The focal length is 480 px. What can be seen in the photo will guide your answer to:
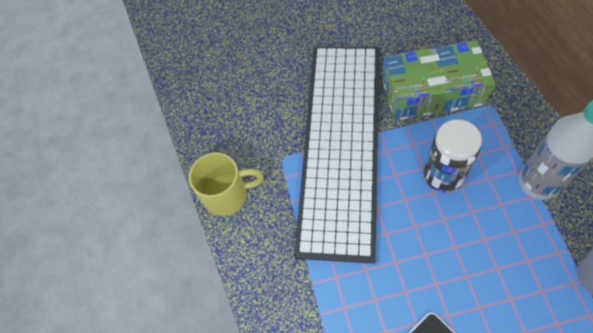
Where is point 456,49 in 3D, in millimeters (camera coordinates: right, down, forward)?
(285, -208, 861)

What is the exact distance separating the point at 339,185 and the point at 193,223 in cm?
80.0

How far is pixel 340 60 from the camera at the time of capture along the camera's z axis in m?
0.93

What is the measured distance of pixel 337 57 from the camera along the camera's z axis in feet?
3.08

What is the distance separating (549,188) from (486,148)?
0.419ft

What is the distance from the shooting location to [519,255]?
747 millimetres

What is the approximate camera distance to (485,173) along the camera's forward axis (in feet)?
2.68

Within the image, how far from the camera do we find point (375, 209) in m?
0.79

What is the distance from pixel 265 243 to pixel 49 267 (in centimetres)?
99.7

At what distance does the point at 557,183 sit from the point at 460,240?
0.550ft

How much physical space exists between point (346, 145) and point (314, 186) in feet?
0.32

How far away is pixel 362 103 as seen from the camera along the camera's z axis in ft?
2.90

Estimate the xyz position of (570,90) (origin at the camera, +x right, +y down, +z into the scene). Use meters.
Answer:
(0.649, -0.180, 1.141)

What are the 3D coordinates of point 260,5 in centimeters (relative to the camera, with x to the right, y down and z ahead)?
(-7.9, -34.9, 104.5)

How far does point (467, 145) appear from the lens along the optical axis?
0.70 meters

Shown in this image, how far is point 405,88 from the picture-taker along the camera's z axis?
32.80 inches

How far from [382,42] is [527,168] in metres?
0.38

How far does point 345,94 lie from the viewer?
0.90 m
